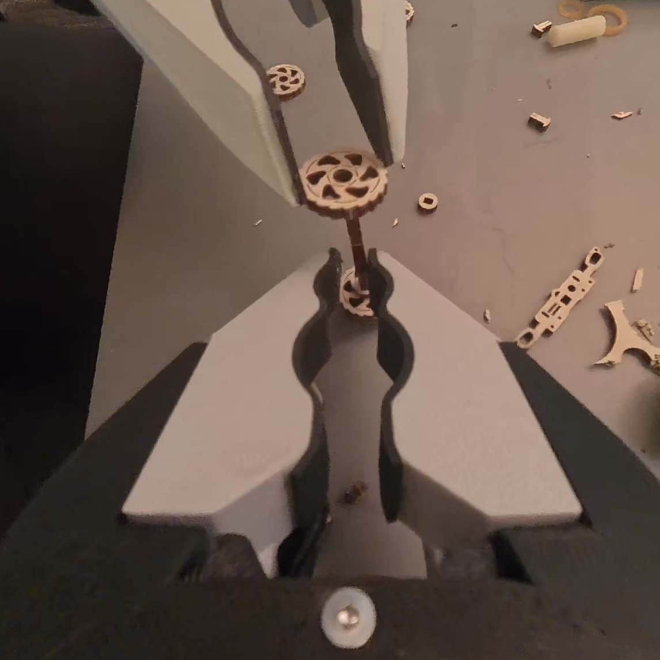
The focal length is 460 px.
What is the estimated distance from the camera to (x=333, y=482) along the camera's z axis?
0.161 m

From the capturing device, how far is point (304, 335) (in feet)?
0.319

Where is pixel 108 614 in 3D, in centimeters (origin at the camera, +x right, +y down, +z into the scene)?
(-2.3, 3.0, 5.3)

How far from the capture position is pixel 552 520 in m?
0.064

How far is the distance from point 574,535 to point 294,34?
0.268m

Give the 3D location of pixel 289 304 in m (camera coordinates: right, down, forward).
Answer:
(-0.009, -0.007, 0.106)

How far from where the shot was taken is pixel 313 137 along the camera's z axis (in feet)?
0.710

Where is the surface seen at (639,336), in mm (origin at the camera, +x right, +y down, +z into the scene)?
(116, 2, 167)

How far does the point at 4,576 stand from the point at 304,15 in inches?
5.80

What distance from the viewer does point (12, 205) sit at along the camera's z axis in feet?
0.865

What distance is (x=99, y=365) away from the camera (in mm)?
185

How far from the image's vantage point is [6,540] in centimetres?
6.5

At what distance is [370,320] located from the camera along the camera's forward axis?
0.577ft

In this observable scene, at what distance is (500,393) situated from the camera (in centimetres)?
8.2
